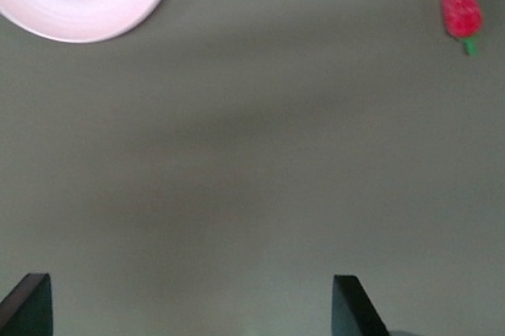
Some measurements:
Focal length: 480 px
[request] How far apart are the fingertips and the red chili pepper at pixel (462,17)?
[reply] 0.407 m
